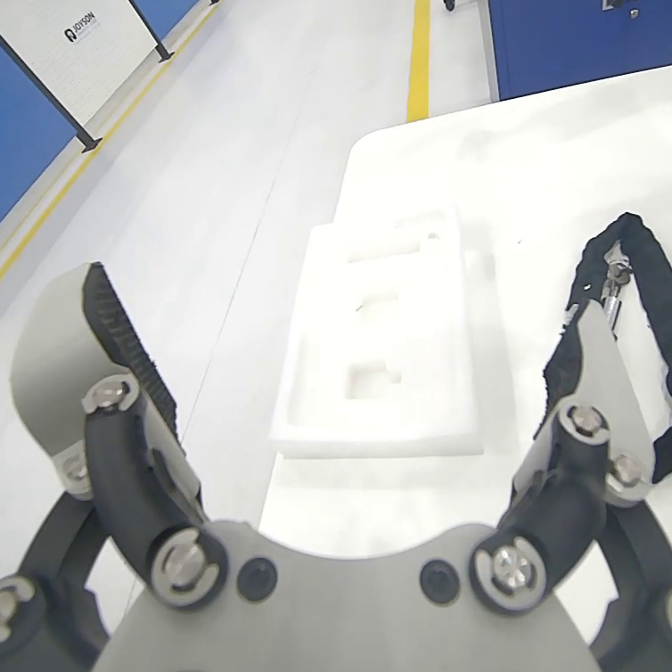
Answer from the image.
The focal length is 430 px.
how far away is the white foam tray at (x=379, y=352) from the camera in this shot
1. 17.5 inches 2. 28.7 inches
1

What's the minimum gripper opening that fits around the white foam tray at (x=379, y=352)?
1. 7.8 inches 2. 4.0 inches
1

